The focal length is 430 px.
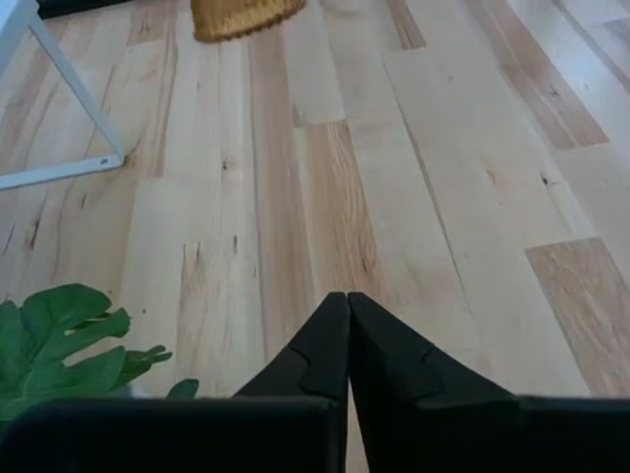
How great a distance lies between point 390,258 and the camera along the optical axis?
0.911ft

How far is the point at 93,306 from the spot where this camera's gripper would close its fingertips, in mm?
93

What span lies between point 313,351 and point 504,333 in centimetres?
20.2

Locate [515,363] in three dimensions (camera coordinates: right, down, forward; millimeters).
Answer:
(109, 69, 230)

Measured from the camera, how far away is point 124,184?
0.353m

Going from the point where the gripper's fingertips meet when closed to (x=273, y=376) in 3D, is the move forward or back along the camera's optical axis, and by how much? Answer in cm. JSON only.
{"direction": "back", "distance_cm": 4.6}

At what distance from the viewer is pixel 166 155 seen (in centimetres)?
36.6

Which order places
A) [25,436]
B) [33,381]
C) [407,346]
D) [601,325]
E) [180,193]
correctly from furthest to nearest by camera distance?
[180,193] → [601,325] → [33,381] → [407,346] → [25,436]

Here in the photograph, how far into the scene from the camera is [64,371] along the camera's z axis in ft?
0.406

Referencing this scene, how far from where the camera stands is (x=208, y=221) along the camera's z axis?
317 millimetres

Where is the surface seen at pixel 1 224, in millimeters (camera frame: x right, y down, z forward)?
(-259, -10, 346)

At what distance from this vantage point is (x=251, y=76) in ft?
1.355

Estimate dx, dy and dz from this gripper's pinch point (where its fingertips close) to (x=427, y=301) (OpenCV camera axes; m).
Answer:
(0.059, 0.019, 0.148)

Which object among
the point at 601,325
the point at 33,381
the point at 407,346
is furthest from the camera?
the point at 601,325

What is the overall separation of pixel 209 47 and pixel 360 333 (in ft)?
1.478

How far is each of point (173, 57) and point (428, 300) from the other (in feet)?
1.234

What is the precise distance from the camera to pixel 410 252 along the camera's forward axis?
277 millimetres

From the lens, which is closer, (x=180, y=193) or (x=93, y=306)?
(x=93, y=306)

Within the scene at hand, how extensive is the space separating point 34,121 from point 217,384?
35.0 centimetres

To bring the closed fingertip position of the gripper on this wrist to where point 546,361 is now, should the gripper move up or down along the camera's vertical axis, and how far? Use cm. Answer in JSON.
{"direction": "down", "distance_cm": 4.7}

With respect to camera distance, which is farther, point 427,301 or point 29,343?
point 427,301

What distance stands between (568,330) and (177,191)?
0.285 metres

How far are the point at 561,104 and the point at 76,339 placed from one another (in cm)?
36.1

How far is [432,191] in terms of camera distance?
0.303 meters

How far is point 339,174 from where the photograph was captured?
0.324 meters

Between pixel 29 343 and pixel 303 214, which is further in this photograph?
pixel 303 214

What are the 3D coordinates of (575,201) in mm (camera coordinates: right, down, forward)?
(172, -23, 281)
